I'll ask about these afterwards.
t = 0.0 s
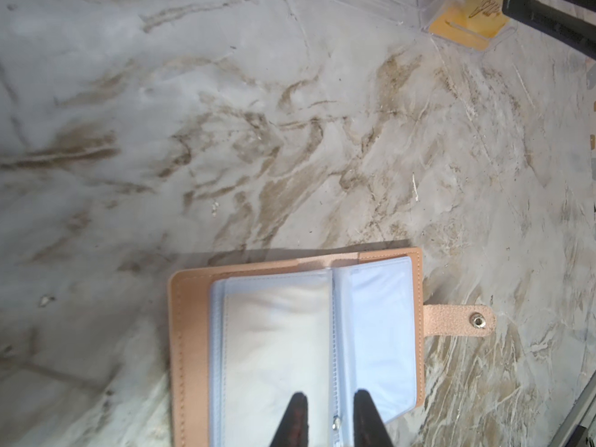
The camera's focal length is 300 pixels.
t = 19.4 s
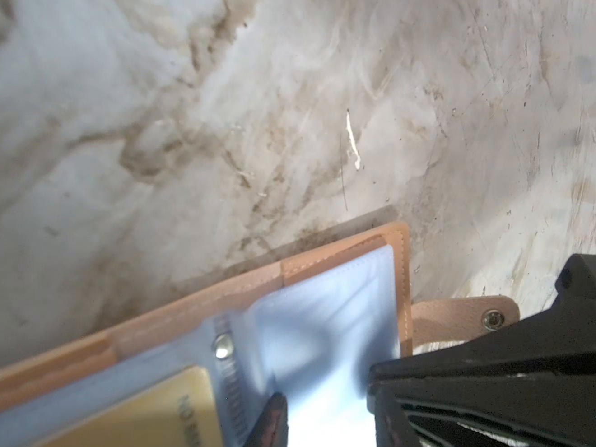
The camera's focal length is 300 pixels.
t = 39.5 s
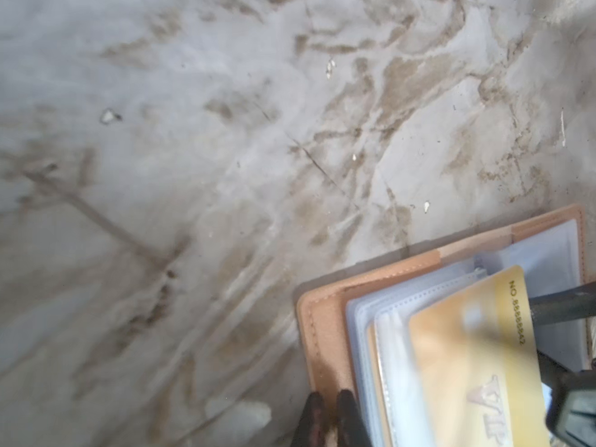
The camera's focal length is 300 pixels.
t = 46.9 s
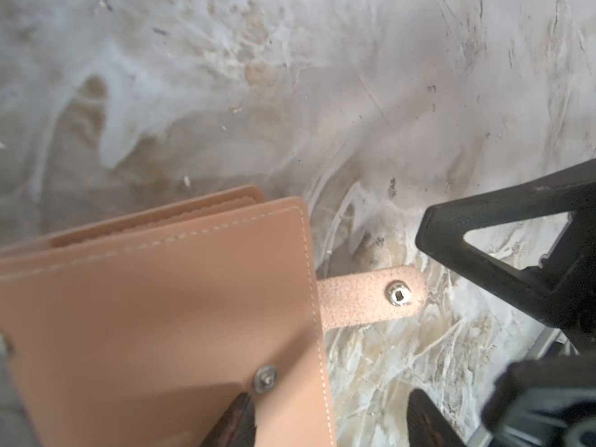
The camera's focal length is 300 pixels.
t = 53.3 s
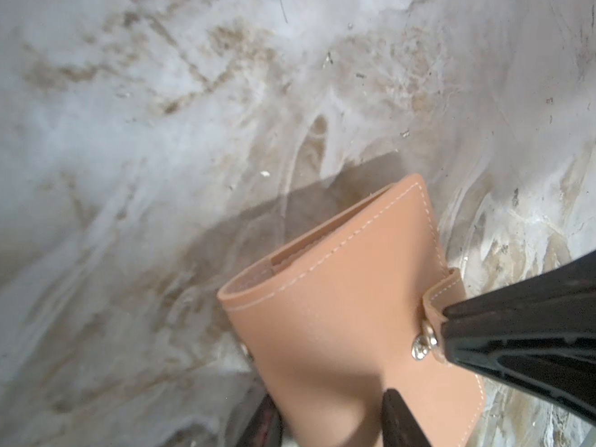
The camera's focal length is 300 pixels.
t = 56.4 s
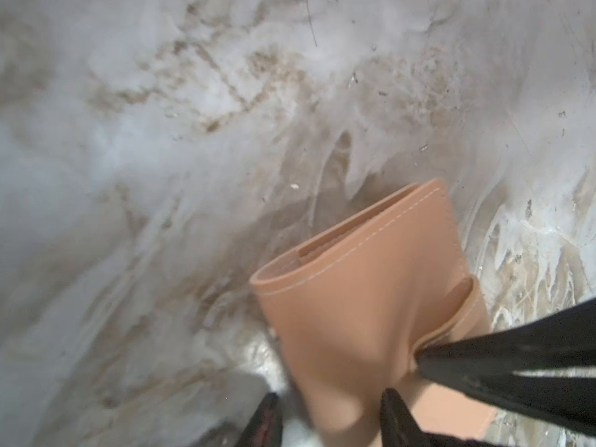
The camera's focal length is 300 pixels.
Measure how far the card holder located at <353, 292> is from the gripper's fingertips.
~0.038 m
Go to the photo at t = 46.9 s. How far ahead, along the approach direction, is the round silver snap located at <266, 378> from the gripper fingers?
~0.009 m
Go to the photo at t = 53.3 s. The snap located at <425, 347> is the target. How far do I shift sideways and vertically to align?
right by 0.034 m, then up by 0.007 m
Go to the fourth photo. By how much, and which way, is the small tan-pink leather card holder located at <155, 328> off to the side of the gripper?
left by 0.043 m
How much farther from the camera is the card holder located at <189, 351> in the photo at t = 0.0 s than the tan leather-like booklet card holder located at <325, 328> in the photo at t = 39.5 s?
0.026 m
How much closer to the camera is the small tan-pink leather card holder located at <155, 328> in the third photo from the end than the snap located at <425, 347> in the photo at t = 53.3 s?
0.031 m
